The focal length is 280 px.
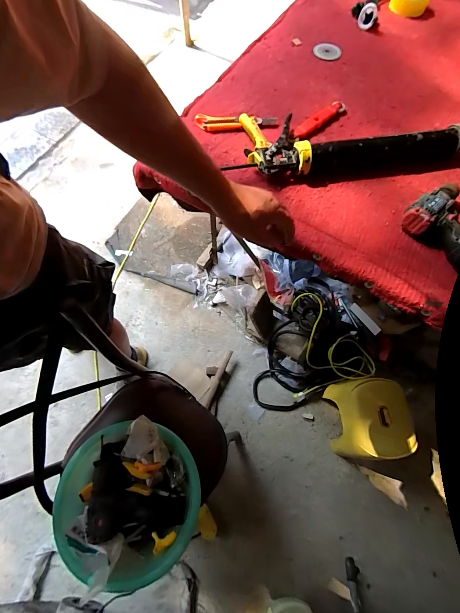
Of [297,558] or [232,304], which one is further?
[232,304]

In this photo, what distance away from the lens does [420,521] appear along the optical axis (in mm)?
1105

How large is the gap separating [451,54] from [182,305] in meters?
1.274

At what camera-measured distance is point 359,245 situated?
559mm

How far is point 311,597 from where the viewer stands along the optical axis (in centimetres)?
91.4

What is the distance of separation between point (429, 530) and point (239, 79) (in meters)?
1.709

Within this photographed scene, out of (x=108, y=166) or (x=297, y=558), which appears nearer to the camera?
(x=297, y=558)

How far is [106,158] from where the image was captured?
1.693 meters

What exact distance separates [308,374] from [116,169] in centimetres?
158.8

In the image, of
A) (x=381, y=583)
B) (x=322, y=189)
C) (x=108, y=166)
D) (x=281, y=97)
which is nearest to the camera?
(x=322, y=189)

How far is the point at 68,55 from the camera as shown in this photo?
240 mm

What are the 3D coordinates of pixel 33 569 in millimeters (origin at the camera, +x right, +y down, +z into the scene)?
(-687, 924, 972)

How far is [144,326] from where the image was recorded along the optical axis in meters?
1.318

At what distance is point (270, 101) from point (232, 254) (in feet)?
2.524

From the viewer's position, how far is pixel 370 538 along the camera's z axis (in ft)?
3.549

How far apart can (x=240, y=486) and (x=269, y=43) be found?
5.094 ft

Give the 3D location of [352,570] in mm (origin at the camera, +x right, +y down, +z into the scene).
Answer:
(451, 975, 1024)

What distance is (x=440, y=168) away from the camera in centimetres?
63.4

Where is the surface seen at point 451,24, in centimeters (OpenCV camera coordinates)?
(69.9, -88.9, 87.4)

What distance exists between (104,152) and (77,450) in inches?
66.99

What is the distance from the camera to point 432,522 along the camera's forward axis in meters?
1.099

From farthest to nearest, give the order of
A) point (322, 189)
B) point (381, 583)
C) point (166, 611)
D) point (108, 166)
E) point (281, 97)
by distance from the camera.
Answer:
point (108, 166) > point (381, 583) > point (166, 611) > point (281, 97) > point (322, 189)
